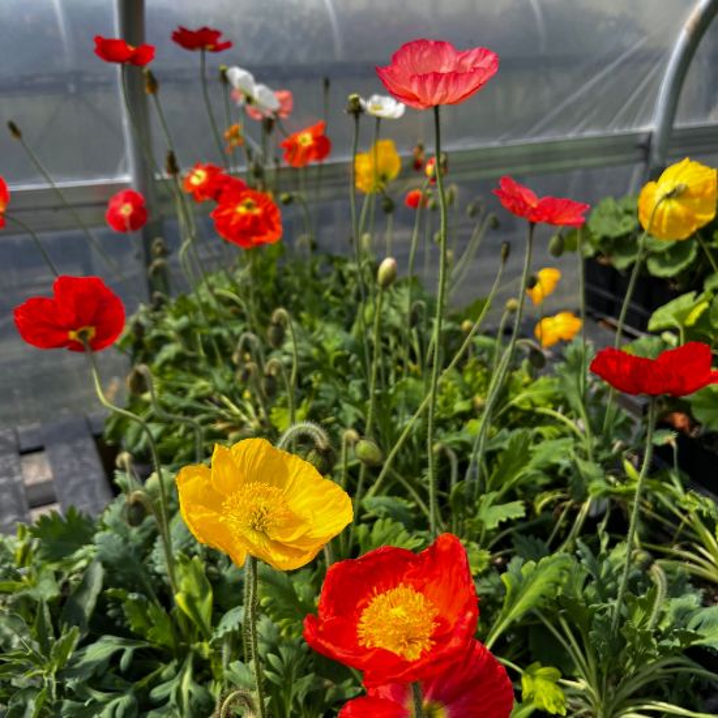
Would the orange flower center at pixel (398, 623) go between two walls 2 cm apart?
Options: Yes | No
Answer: No
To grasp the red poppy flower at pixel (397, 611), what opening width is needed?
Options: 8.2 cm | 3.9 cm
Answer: 8.2 cm
